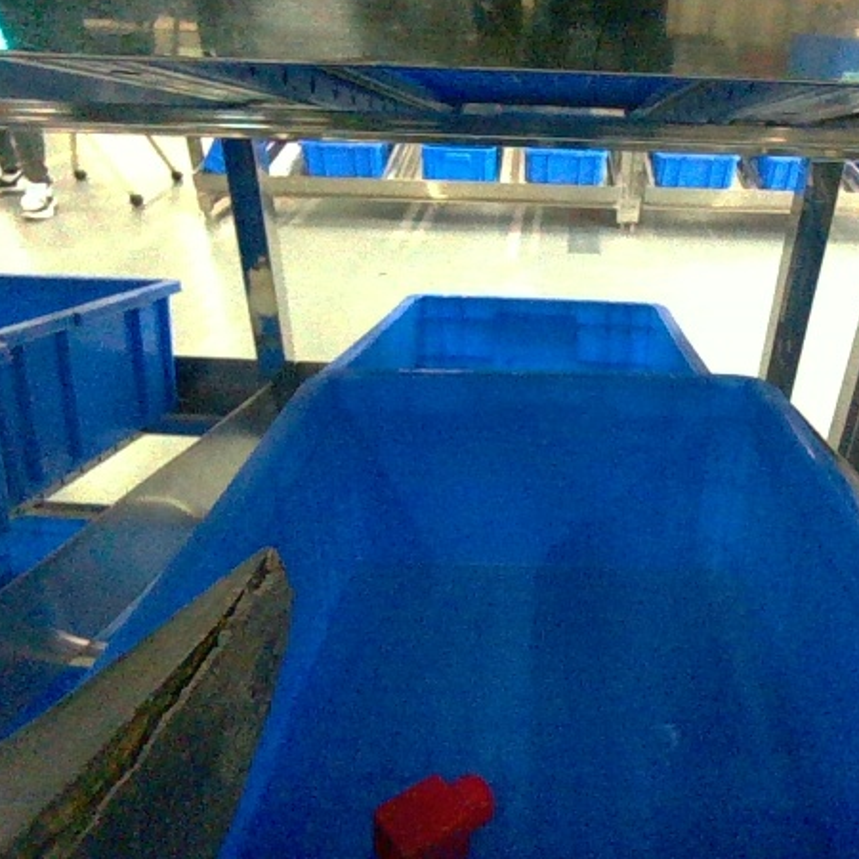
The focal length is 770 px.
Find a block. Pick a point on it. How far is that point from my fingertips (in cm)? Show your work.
Where the fingertips would meet: at (594, 592), depth ≈ 10.1 cm
Block: at (434, 816), depth ≈ 37.5 cm
Forward = object depth - fingertip depth = 37.5 - 10.1 = 27.4 cm
Right of the fingertips ≈ -5.4 cm
Down from the fingertips ≈ 17.2 cm
Total distance = sqrt(forward^2 + right^2 + down^2) = sqrt(27.4^2 + (-5.4)^2 + 17.2^2) = 32.8 cm
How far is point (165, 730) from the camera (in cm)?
7.4
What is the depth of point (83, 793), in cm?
6.4
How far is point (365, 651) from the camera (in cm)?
51.8
